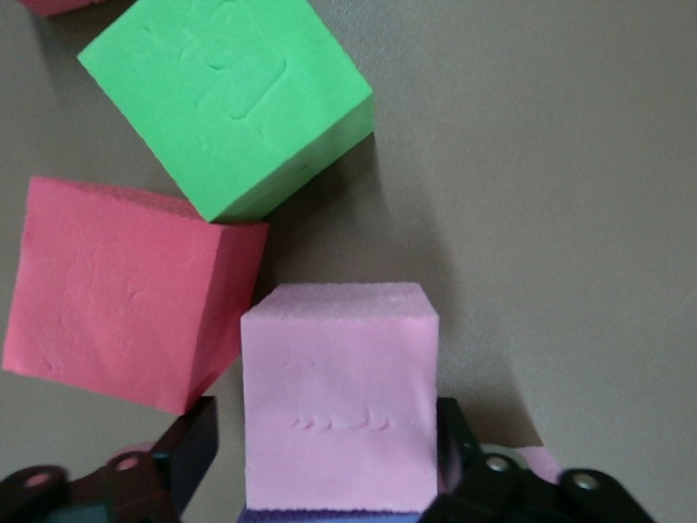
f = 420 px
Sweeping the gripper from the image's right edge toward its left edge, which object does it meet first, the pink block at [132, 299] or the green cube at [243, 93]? the green cube
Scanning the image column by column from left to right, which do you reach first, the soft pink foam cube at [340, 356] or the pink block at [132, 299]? the pink block
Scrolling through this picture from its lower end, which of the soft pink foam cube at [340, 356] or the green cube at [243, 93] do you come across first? the soft pink foam cube
